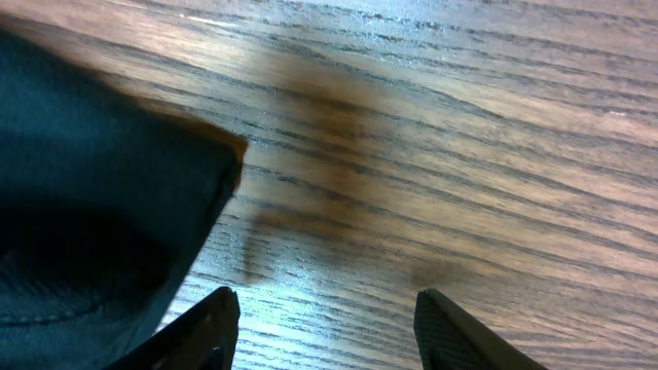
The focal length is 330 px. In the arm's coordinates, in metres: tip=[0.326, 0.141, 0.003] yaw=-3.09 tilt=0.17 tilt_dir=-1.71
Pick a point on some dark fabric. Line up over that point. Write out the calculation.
Dark fabric: at (117, 181)
Where the gripper would land: (324, 281)
Error right in the picture ≈ -0.058 m
Error up in the picture ≈ 0.035 m
Picture right, in the arm's axes = (cos(yaw), sin(yaw)) = (cos(-3.09), sin(-3.09)) = (-0.999, -0.052)
Picture up, in the arm's axes = (-sin(yaw), cos(yaw)) = (0.052, -0.999)
Move = error right × picture right + error up × picture up = -0.058 × (-0.999, -0.052) + 0.035 × (0.052, -0.999) = (0.060, -0.032) m
Goal = tip + move = (0.326, 0.141) + (0.060, -0.032) = (0.386, 0.109) m
Length of the move = √(0.060² + (-0.032)²) = 0.068 m
Lined up before moving (within 0.02 m)? 0.068 ≥ 0.02, so no
